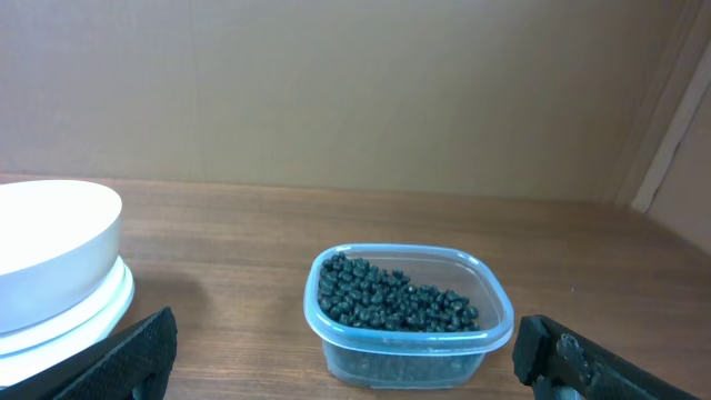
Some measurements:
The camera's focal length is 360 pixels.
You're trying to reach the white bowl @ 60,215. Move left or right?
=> Left.
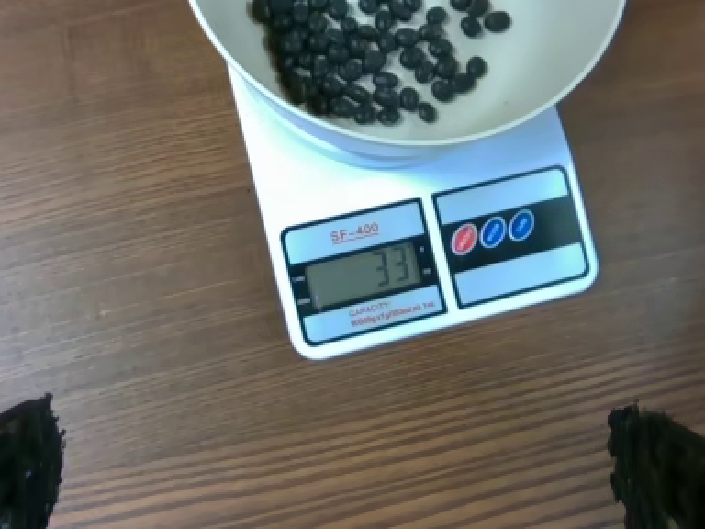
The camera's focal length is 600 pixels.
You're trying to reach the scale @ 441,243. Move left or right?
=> Right.
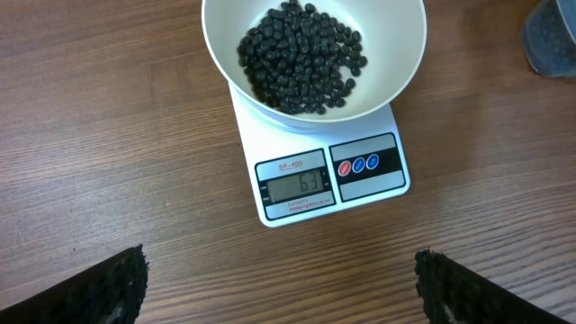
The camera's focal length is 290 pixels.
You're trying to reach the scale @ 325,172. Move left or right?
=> Right.
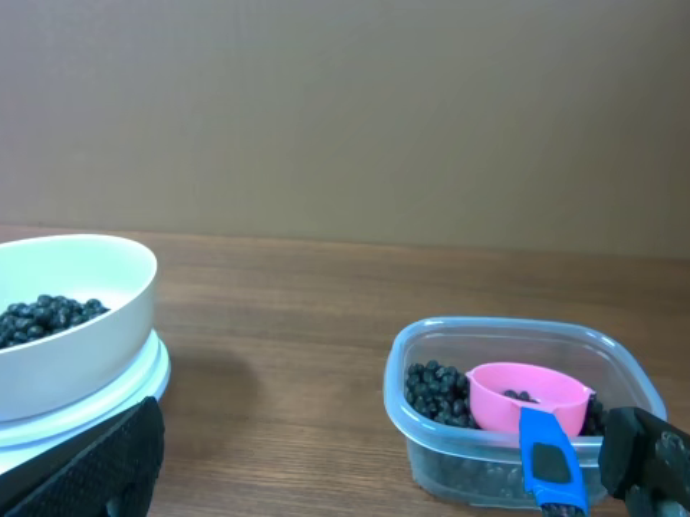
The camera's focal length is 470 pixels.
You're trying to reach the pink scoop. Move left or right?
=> Right.
